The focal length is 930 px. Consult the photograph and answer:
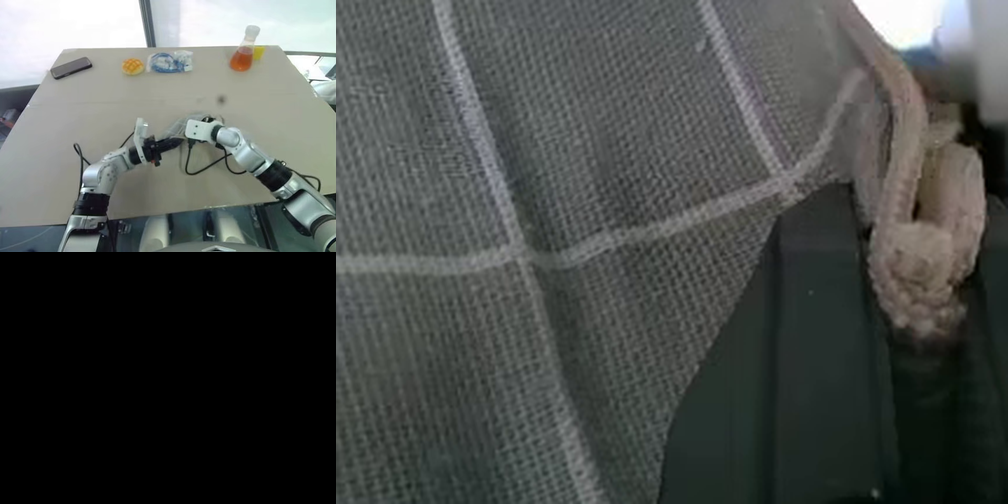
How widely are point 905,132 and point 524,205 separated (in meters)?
0.048

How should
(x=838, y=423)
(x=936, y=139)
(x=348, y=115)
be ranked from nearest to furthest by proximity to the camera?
(x=838, y=423) → (x=936, y=139) → (x=348, y=115)

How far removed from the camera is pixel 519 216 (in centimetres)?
11.1

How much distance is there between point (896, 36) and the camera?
0.097 metres

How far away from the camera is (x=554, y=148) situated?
0.117 meters

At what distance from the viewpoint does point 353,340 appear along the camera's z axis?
0.095 m

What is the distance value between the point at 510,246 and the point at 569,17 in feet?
0.120

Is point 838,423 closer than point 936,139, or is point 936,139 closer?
point 838,423

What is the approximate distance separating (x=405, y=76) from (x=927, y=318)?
0.073 meters

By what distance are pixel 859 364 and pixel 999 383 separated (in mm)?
10

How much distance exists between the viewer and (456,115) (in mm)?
115

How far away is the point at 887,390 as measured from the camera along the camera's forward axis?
6.6cm

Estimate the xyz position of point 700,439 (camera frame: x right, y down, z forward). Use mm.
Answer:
(2, 13, 67)

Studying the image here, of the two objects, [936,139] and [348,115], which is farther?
[348,115]

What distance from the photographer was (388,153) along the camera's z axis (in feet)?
0.357

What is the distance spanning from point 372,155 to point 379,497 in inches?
1.50

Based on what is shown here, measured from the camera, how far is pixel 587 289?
10.7cm

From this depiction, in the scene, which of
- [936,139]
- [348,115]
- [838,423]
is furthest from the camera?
[348,115]

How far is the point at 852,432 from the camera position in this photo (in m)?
0.063

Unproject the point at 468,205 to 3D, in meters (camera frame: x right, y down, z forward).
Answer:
(-0.023, -0.006, 0.109)

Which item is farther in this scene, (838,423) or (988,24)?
(988,24)

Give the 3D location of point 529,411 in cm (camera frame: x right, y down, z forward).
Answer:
(-1.4, 1.6, 9.9)
